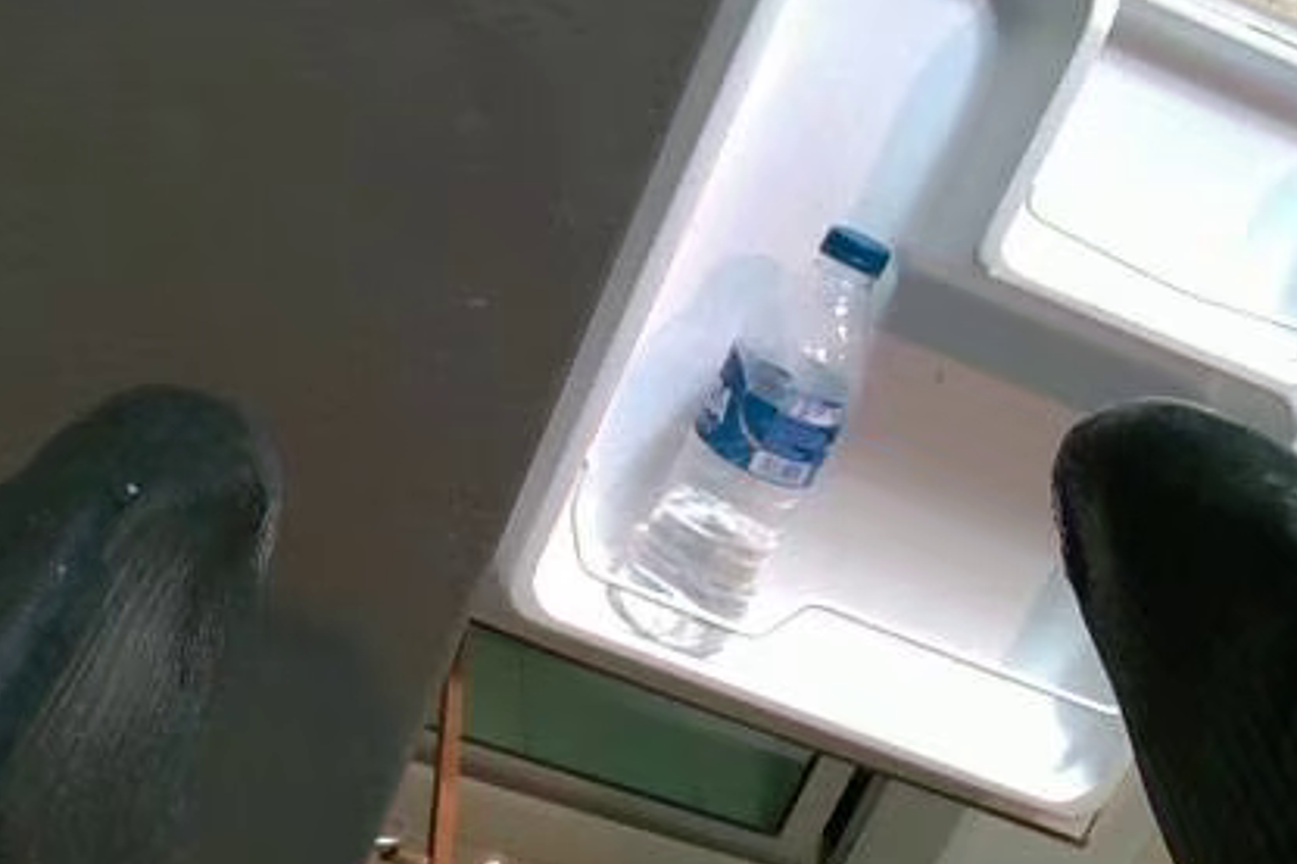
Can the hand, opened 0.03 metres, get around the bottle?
no
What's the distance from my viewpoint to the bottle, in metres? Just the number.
0.572
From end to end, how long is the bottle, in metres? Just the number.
0.215
